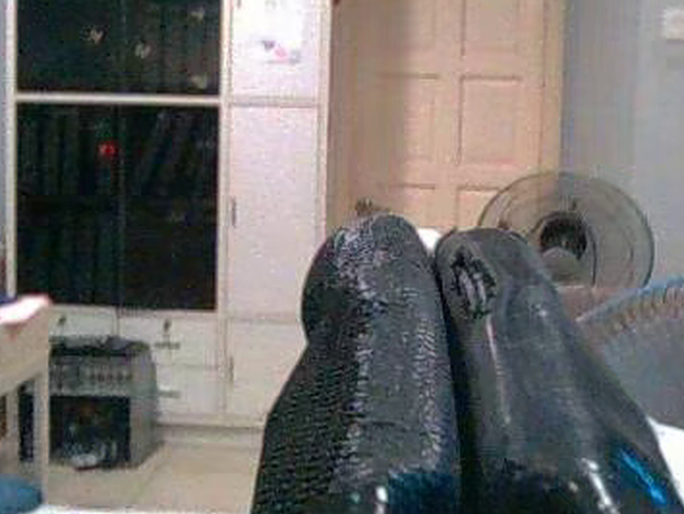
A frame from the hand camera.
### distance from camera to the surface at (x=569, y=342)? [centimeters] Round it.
about 7 cm

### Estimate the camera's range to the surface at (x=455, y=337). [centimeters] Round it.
about 7 cm

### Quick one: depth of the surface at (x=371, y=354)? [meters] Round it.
about 0.07 m

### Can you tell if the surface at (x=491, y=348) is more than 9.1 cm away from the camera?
no

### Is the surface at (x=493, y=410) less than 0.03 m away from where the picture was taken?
no

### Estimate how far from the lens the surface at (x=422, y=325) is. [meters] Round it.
about 0.07 m

